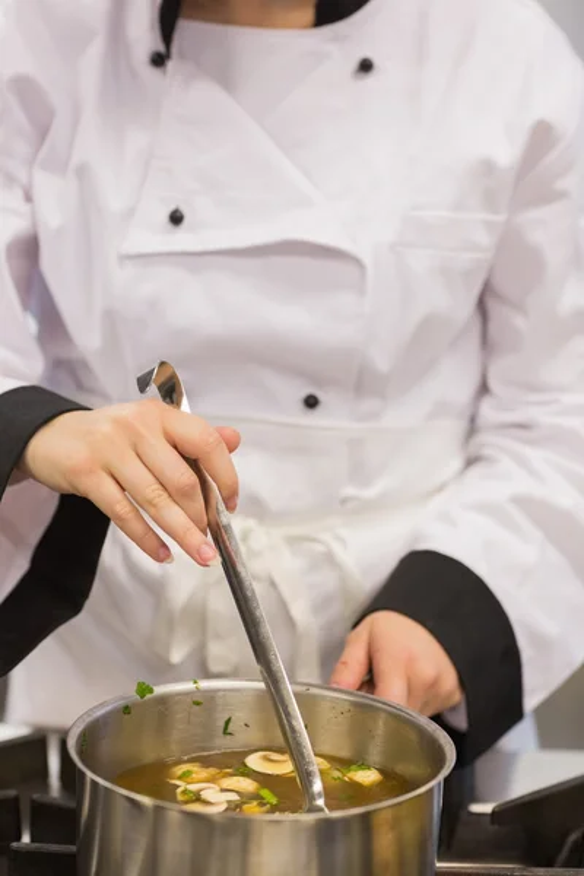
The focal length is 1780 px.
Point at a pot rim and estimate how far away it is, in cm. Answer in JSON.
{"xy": [260, 685], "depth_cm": 107.1}
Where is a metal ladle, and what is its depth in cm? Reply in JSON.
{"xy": [247, 603], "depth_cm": 100.5}
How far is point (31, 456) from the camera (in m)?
1.19
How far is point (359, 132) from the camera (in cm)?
141.1
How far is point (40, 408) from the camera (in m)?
1.21
